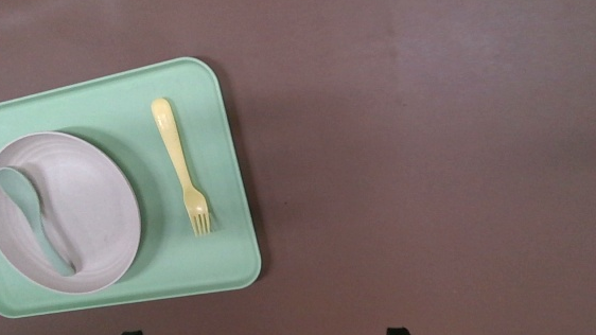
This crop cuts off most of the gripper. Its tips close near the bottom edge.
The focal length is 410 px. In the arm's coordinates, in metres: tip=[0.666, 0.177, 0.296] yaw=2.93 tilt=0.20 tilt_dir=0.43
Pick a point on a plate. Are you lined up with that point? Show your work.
Plate: at (91, 212)
Going straight down, the gripper lands at: (323, 177)
Error right in the image ≈ -0.277 m
Error up in the image ≈ -0.048 m
Image right, in the arm's axes = (cos(yaw), sin(yaw)) = (cos(2.93), sin(2.93)) = (-0.978, 0.210)
Image up, in the arm's axes = (-sin(yaw), cos(yaw)) = (-0.210, -0.978)
Move = error right × image right + error up × image up = -0.277 × (-0.978, 0.210) + (-0.048) × (-0.210, -0.978) = (0.281, -0.011) m
New position = tip + move = (0.666, 0.177) + (0.281, -0.011) = (0.947, 0.166) m
Length of the move = √(0.281² + (-0.011)²) = 0.281 m
Lined up (within 0.02 m)? 0.281 ≥ 0.02, so no
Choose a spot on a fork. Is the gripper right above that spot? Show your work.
Fork: at (195, 201)
Going straight down, the gripper lands at: (323, 177)
Error right in the image ≈ -0.145 m
Error up in the image ≈ -0.031 m
Image right, in the arm's axes = (cos(yaw), sin(yaw)) = (cos(2.93), sin(2.93)) = (-0.978, 0.210)
Image up, in the arm's axes = (-sin(yaw), cos(yaw)) = (-0.210, -0.978)
Move = error right × image right + error up × image up = -0.145 × (-0.978, 0.210) + (-0.031) × (-0.210, -0.978) = (0.148, 0.000) m
New position = tip + move = (0.666, 0.177) + (0.148, 0.000) = (0.814, 0.177) m
Length of the move = √(0.148² + 0.000²) = 0.148 m
Lined up (within 0.02 m)? 0.148 ≥ 0.02, so no
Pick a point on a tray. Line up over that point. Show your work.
Tray: at (105, 111)
Going straight down, the gripper lands at: (323, 177)
Error right in the image ≈ -0.245 m
Error up in the image ≈ 0.071 m
Image right, in the arm's axes = (cos(yaw), sin(yaw)) = (cos(2.93), sin(2.93)) = (-0.978, 0.210)
Image up, in the arm's axes = (-sin(yaw), cos(yaw)) = (-0.210, -0.978)
Move = error right × image right + error up × image up = -0.245 × (-0.978, 0.210) + 0.071 × (-0.210, -0.978) = (0.225, -0.121) m
New position = tip + move = (0.666, 0.177) + (0.225, -0.121) = (0.891, 0.056) m
Length of the move = √(0.225² + (-0.121)²) = 0.255 m
Lined up to begin with (within 0.02 m)? 0.255 ≥ 0.02, so no
